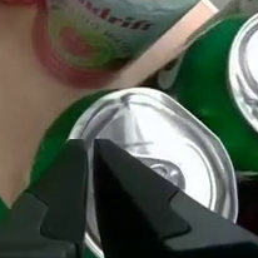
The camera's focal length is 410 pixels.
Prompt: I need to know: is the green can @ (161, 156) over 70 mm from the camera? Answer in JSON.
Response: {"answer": true}

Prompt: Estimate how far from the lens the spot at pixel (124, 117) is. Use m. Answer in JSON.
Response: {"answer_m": 0.120}

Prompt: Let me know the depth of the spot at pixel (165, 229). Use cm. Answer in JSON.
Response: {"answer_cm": 6.5}

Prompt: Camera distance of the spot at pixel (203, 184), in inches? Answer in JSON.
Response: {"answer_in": 5.0}

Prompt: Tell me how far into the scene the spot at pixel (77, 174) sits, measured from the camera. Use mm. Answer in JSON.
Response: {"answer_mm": 82}

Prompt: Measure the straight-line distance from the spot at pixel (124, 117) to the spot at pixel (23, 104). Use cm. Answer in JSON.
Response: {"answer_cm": 13.1}

